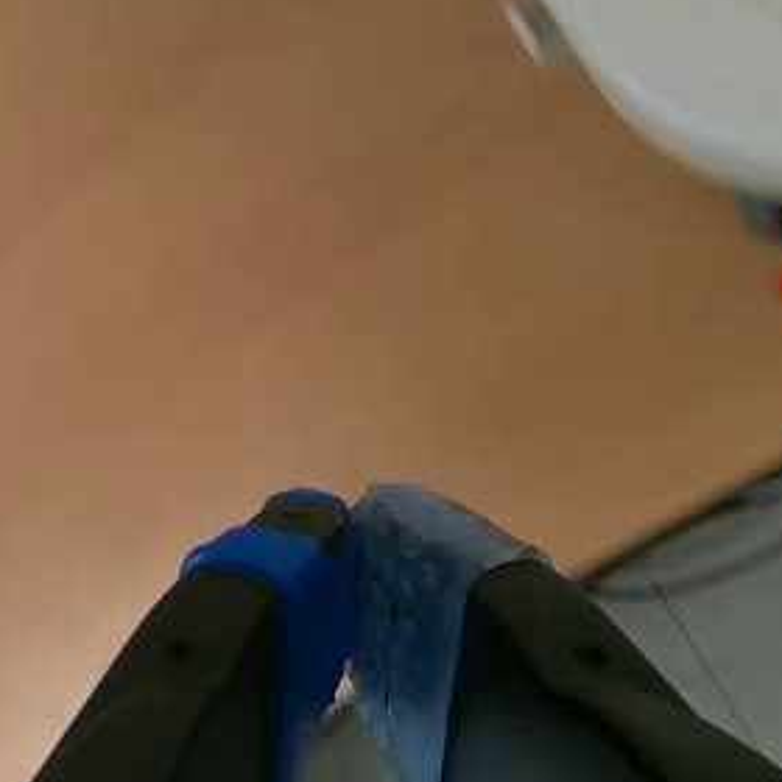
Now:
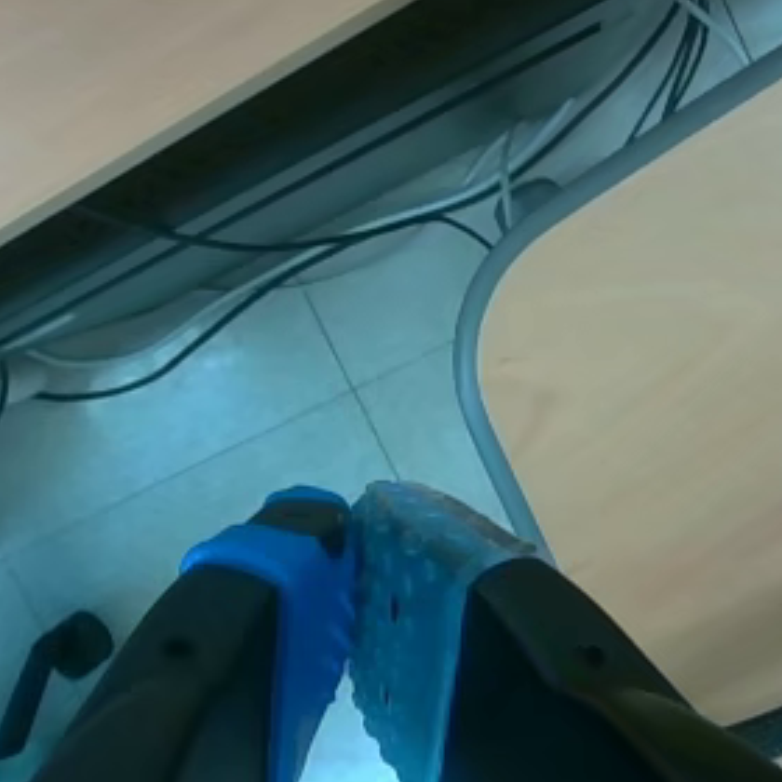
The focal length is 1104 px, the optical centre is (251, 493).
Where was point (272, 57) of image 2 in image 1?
[721, 484]
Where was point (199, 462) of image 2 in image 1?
hidden
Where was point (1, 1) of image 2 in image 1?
[455, 440]
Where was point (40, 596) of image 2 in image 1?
out of view
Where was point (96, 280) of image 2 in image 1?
hidden
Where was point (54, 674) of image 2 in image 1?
out of view
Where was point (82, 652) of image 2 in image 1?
out of view
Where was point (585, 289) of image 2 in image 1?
out of view
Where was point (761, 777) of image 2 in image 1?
on the gripper
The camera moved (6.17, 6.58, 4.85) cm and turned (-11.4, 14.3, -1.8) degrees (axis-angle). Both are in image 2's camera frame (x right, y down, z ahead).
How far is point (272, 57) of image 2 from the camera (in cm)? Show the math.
In image 1: (721, 484)
Lens distortion: small
Without the rotation = (721, 484) rotated by (11.4, -14.3, 1.8) degrees = (430, 278)
Parallax in y = 278 - 57 = 221 px
Pixels from centre = 278 - 493 = -215 px
Depth = (focal length * move down - pixels from centre * move ahead) / parallax = (1104 * 6.58 - (-215) * 4.85) / 221 = (7264.32 - (-1042.75)) / 221 = 8307.07 / 221 = 37.6 cm
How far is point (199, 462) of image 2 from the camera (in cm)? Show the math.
In image 1: hidden, so can't triangulate
Estimated depth ~ 115.3 cm
